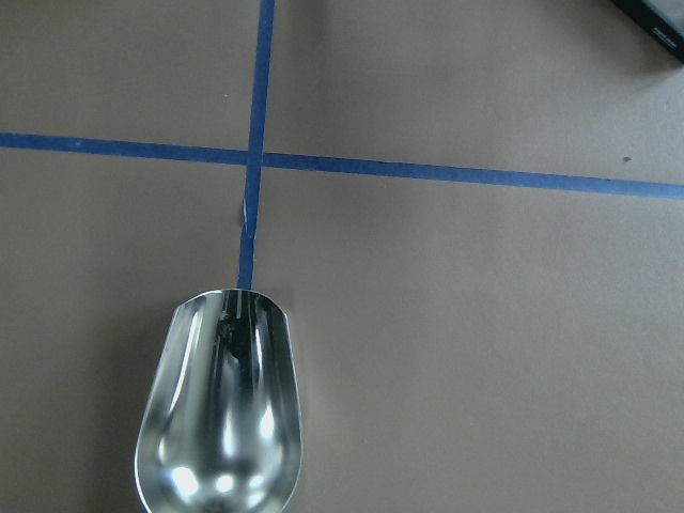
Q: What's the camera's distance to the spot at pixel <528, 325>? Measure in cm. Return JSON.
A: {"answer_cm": 34.2}
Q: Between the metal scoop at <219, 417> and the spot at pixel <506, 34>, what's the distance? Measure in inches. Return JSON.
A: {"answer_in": 12.7}
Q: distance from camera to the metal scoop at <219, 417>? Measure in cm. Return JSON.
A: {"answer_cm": 30.5}
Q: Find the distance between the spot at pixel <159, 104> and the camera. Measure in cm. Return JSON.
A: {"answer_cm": 33.7}
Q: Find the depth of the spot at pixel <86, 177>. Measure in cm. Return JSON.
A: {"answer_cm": 33.3}
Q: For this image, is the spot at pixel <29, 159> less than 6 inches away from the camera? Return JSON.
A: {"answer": false}
